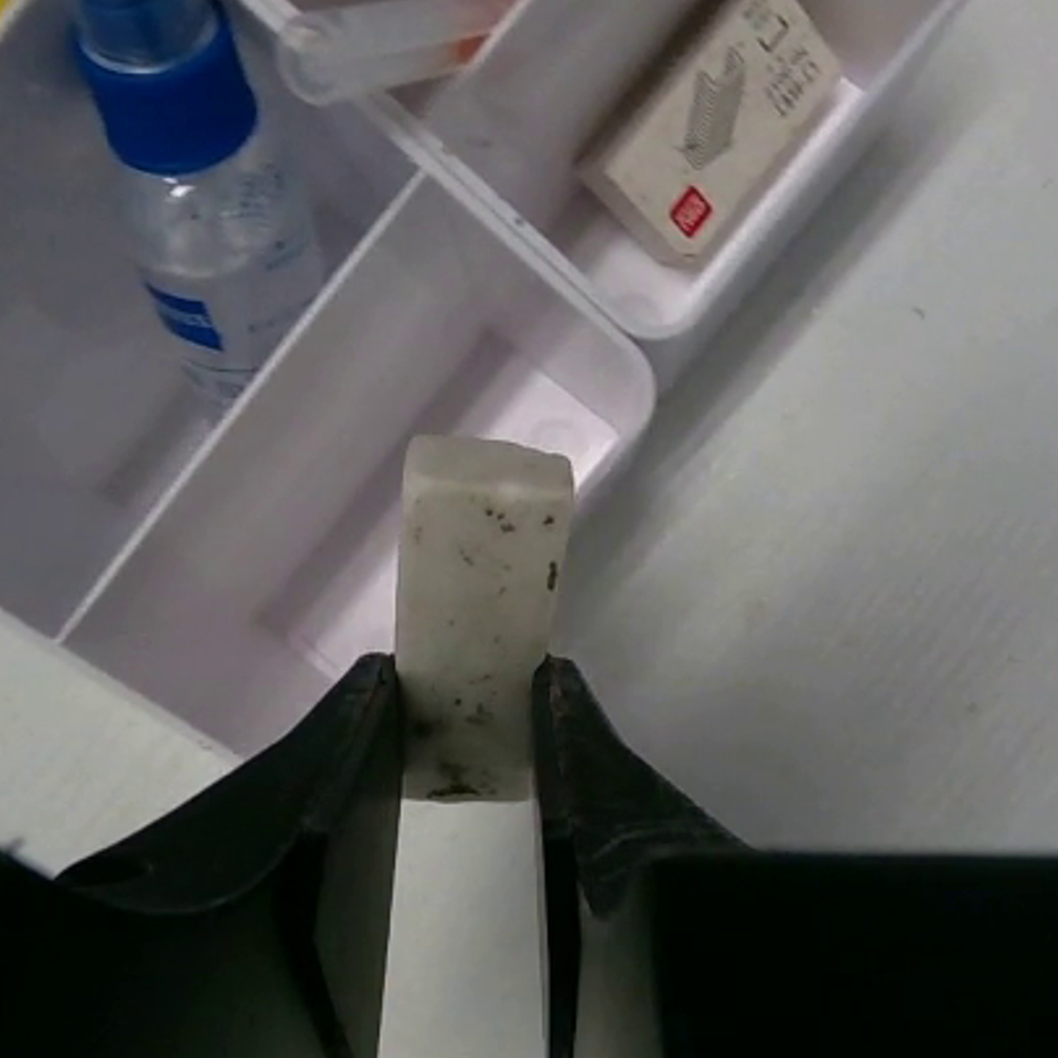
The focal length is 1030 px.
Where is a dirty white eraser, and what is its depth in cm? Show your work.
Position in the image: (692, 155)
Endpoints: (628, 226), (808, 19)
Size in pixels = sqrt((808 - 628)^2 + (226 - 19)^2) = 274 px
Actual size ≈ 5.7 cm
Depth = focal length * actual size / size in pixels = 1030 * 5.7 / 274 = 21.4 cm
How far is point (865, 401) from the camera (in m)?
0.235
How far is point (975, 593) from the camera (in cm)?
23.2
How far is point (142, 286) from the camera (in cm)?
19.5
